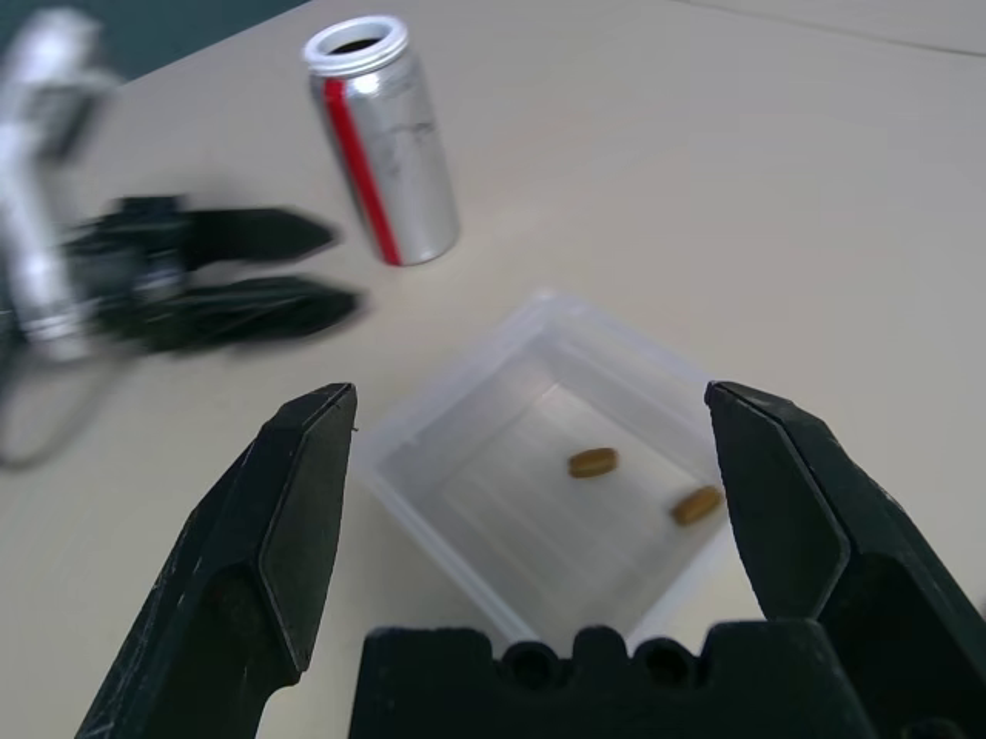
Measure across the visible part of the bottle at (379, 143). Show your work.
Physical size ≈ 5.6 cm
Edge pixels: (336, 160), (434, 123)
Size in pixels = √((434 − 336)² + (160 − 123)²) = 105 px
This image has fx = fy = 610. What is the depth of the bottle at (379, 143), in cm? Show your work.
Distance = focal length × physical size ÷ size in pixels = 610 × 5.6 ÷ 105 = 32.5 cm
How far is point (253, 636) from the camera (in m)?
0.077
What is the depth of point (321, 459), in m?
0.100
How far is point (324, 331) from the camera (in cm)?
34.6
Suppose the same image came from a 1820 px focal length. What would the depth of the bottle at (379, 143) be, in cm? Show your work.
Distance = focal length × physical size ÷ size in pixels = 1820 × 5.6 ÷ 105 = 97.1 cm
